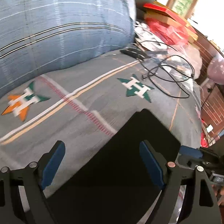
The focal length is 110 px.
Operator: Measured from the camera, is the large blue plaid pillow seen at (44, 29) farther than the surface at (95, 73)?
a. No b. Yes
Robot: a
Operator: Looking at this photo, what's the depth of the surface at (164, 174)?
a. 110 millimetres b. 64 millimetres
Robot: b
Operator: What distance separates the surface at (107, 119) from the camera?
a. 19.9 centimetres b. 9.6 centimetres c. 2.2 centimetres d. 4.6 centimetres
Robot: a
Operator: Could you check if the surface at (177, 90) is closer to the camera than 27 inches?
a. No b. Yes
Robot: b
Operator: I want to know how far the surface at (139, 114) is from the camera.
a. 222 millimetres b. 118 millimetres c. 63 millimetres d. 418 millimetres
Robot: a
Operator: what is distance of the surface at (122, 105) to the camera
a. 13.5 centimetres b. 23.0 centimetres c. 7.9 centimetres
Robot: b
